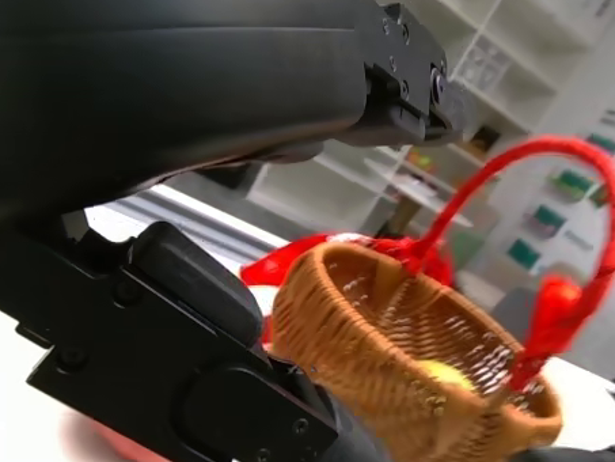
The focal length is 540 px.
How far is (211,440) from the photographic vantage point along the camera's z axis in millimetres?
93

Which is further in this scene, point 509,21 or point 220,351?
point 509,21

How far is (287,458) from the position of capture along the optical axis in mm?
98

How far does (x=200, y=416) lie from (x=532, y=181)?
387.2 centimetres

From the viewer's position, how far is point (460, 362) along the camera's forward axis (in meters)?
0.380

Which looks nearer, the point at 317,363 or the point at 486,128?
the point at 317,363

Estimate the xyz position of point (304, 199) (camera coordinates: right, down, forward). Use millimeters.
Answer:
(-12, -221, 3827)

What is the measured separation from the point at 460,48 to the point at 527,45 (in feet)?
1.710

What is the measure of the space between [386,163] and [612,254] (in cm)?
357.1

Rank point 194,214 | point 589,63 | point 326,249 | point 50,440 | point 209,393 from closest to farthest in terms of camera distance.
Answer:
point 209,393 → point 50,440 → point 326,249 → point 194,214 → point 589,63

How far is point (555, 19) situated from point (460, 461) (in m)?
3.899

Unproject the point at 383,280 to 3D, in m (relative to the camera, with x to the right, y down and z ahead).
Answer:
(0.056, 0.037, 0.393)

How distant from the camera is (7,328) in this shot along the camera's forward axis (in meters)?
0.266

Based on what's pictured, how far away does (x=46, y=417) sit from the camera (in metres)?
0.228

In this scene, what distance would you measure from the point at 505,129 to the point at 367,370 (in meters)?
4.175

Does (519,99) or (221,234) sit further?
(519,99)

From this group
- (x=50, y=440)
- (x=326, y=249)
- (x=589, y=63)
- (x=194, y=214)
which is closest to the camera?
(x=50, y=440)

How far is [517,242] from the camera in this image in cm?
351.7

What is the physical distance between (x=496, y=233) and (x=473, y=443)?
3.716 metres

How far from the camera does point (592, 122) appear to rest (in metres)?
3.319

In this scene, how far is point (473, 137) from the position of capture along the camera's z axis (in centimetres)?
411.7

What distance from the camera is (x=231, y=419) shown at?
0.309ft

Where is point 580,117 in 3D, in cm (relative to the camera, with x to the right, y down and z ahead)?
(180.0, -75.3, 342.7)
